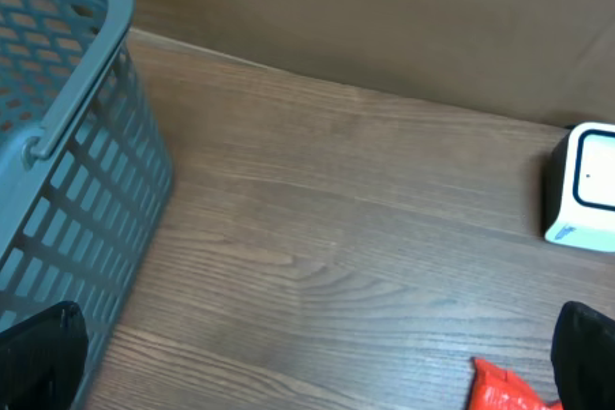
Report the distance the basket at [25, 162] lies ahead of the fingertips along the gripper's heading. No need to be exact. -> 0.17 m
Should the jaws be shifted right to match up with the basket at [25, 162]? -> Nope
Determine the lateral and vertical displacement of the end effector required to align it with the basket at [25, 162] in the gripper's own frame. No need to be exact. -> 0.18 m left, 0.04 m down
